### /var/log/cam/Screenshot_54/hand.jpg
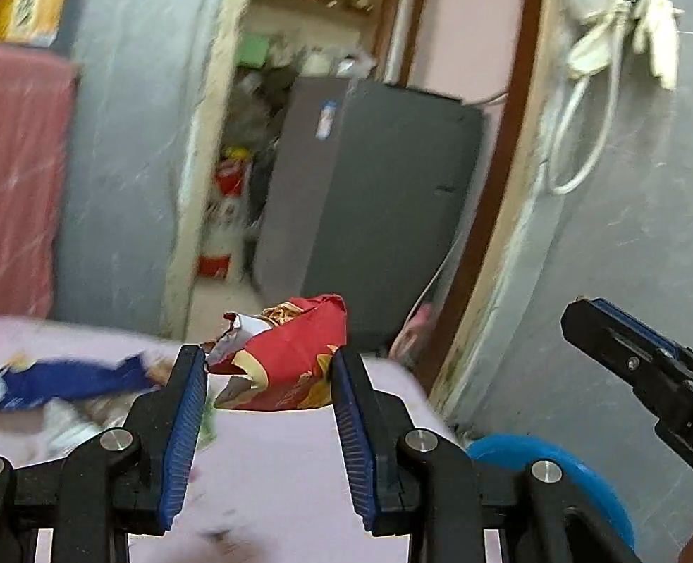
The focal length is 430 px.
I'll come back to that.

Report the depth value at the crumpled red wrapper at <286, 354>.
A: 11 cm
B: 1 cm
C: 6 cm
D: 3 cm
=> A
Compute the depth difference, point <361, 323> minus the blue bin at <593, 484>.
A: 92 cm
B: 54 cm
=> A
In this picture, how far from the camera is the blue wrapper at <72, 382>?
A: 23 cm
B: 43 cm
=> A
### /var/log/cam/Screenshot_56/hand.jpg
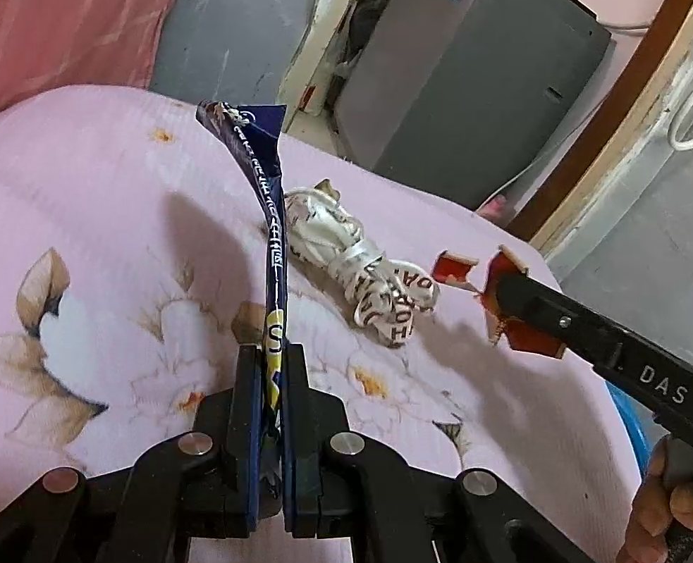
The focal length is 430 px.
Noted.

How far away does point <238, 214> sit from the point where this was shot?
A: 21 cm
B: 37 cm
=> A
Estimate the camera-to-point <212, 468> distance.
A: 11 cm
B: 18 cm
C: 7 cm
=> C
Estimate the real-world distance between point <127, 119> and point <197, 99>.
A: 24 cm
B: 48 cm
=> B
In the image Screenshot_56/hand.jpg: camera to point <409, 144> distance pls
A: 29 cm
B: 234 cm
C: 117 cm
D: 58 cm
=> C
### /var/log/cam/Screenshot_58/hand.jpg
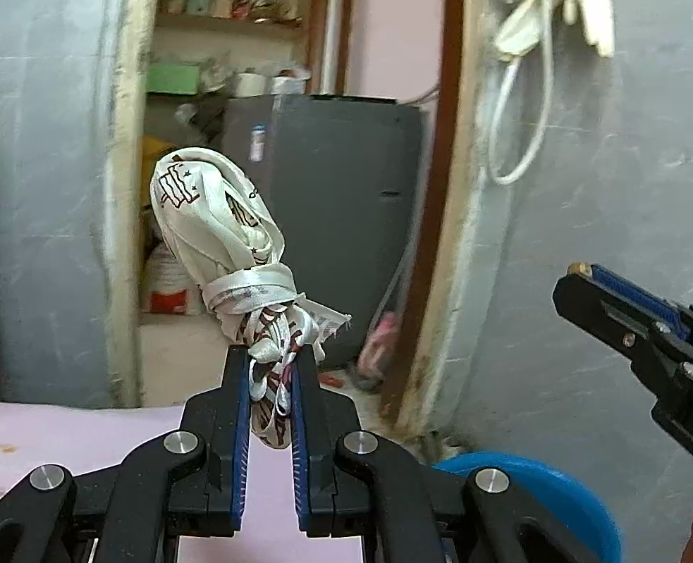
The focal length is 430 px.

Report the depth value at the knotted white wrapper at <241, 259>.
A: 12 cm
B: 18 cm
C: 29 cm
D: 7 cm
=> A
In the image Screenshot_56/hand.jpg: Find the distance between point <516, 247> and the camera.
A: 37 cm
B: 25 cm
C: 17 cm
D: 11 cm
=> A
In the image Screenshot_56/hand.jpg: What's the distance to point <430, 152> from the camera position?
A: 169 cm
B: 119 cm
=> B
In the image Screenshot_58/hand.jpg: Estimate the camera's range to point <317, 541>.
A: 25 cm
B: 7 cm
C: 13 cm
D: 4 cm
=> A
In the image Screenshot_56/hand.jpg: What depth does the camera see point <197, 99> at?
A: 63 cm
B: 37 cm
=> A
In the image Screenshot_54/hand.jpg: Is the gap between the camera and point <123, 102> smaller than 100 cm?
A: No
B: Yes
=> B
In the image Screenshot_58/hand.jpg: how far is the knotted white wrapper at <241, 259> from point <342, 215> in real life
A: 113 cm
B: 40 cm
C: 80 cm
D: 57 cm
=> A
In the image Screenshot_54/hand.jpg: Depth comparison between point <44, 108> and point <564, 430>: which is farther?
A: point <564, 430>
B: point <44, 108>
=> A
